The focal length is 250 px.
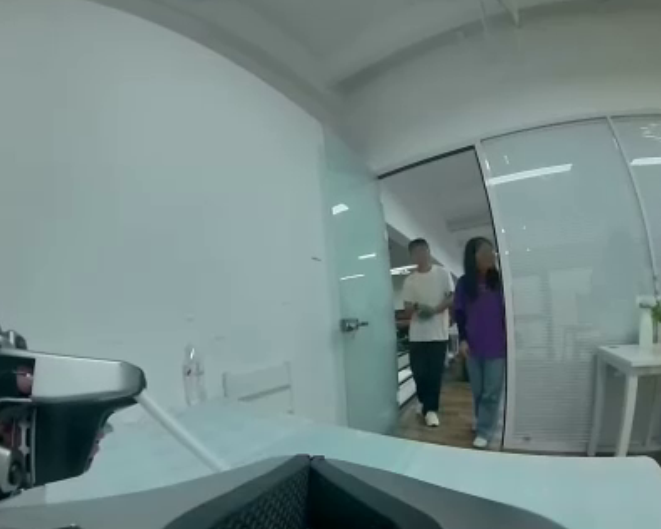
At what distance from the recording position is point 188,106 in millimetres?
966

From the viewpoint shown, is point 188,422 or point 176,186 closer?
point 188,422

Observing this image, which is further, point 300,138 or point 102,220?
point 300,138

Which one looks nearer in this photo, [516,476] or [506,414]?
[516,476]

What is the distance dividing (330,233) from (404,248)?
3.717 feet

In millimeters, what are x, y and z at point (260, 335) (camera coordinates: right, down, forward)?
(-298, 294, 1010)

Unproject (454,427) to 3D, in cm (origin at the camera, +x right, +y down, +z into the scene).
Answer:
(111.3, 134.5, 177.7)

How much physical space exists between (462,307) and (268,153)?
5.230ft

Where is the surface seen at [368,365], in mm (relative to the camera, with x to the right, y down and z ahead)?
(252, 628, 1497)

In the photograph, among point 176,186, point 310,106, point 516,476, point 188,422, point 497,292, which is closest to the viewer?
point 516,476

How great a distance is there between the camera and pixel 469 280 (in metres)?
1.697

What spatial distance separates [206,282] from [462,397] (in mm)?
2936

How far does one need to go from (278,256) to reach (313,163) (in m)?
0.767

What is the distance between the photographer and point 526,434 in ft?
4.136

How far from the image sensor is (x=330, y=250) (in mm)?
1551

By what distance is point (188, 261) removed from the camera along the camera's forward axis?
836 mm

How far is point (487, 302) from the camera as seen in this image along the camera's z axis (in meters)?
1.593

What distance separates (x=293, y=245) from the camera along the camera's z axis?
1310mm

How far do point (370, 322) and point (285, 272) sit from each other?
70.9 centimetres

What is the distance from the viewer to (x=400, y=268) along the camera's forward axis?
2442 mm

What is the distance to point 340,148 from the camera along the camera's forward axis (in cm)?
178.2

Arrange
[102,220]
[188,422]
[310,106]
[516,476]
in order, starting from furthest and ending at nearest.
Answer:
[310,106] > [102,220] > [188,422] > [516,476]

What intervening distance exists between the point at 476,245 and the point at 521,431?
4.397ft
